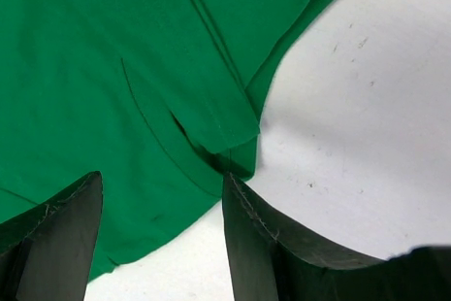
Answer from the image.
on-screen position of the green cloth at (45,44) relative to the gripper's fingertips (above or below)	Above
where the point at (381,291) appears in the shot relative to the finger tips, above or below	Below
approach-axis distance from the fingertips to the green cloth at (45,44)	108 millimeters
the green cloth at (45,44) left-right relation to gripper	Left
